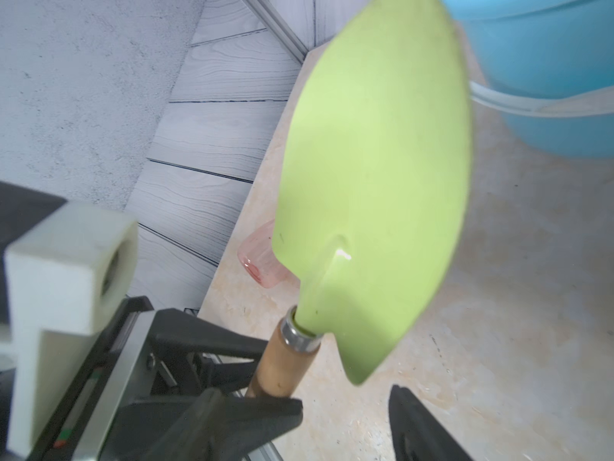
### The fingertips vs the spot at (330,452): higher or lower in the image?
higher

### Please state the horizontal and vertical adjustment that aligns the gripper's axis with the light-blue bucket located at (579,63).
137 mm to the right and 107 mm up

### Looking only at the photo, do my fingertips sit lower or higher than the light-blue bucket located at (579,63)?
lower

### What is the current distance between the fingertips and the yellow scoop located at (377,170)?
about 77 mm

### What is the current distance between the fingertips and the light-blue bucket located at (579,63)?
about 198 mm

